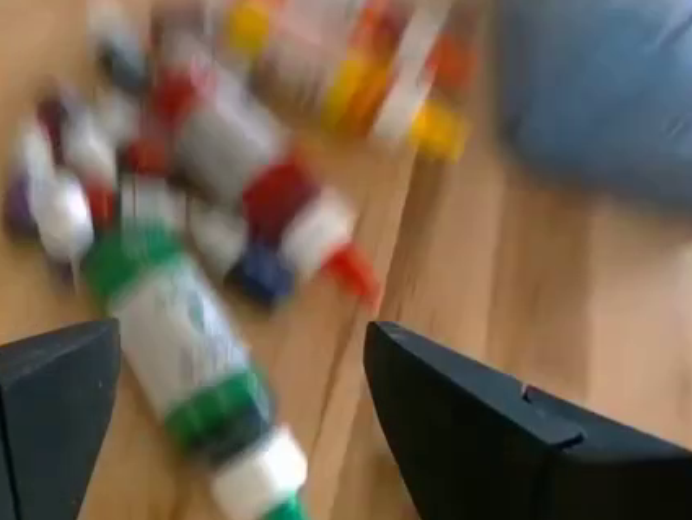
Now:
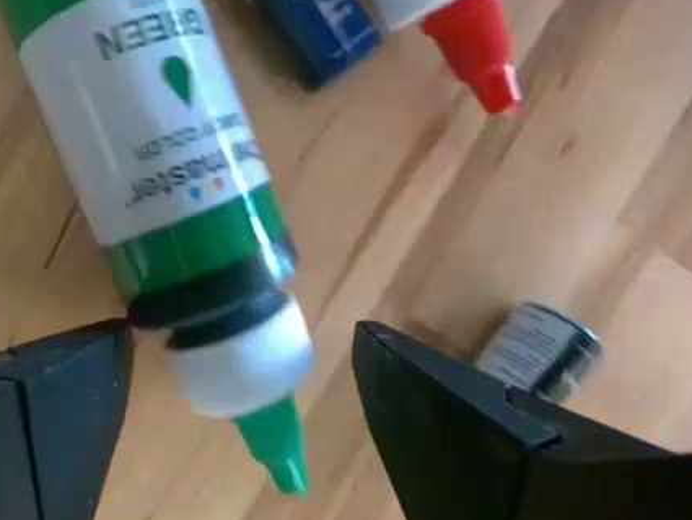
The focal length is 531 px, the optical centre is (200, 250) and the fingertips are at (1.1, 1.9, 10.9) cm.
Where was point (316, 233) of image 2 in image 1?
[293, 396]
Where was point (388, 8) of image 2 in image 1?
[300, 267]
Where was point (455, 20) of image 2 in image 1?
[336, 264]
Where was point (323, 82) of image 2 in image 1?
[274, 311]
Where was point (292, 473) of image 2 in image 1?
out of view
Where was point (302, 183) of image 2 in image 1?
[277, 369]
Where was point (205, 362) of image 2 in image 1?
[234, 479]
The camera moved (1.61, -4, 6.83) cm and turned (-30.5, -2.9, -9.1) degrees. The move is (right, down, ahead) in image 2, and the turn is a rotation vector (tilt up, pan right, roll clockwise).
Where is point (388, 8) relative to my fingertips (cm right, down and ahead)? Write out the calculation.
Match in image 1: (300, 267)
Lens distortion: small, but there's too little parallax to triangulate reliably
Estimated depth ≈ 10.2 cm
Right of the camera = (x − centre x) × depth / focal length = (388 − 200) × 10.2 / 531 = 3.6 cm
Down from the camera = (y − centre y) × depth / focal length = (8 − 250) × 10.2 / 531 = -4.6 cm
Offset = (right, down, depth) − fingertips = (3.6, -4.6, 10.2) − (1.1, 1.9, 10.9) = (2.5, -6.5, -0.7) cm
Between the fingers? no
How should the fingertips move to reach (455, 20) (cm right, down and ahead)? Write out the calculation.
Match in image 1: (336, 264)
Lens distortion: small
Corrected for the turn = (336, 264) rotated by (30.5, 2.9, 9.1) degrees = (406, -16)
Parallax in x = 406 − 455 = -49 px
Pixels from centre = 406 − 200 = 206 px
Depth = (focal length × move right − pixels from centre × move ahead) / parallax = (531 × 1.61 − 206 × 6.83) / (-49) = (854.91 − 1406.98) / (-49) = -552.07 / (-49) = 11.3 cm
Right of the camera = (x − centre x) × depth / focal length = (455 − 200) × 11.3 / 531 = 5.4 cm
Down from the camera = (y − centre y) × depth / focal length = (20 − 250) × 11.3 / 531 = -4.9 cm
Offset = (right, down, depth) − fingertips = (5.4, -4.9, 11.3) − (1.1, 1.9, 10.9) = (4.3, -6.8, 0.4) cm
Between the fingers? no
